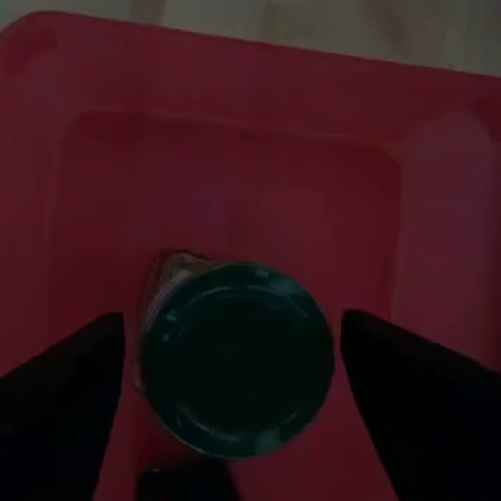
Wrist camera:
to get to the red tray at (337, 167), which way does the gripper go and how far on each axis
(in cm) A rough figure will do.
right 6 centimetres, up 2 centimetres, forward 13 centimetres
At what distance from the camera does the green lid appear? (in cm) A rough figure will do.
10 centimetres
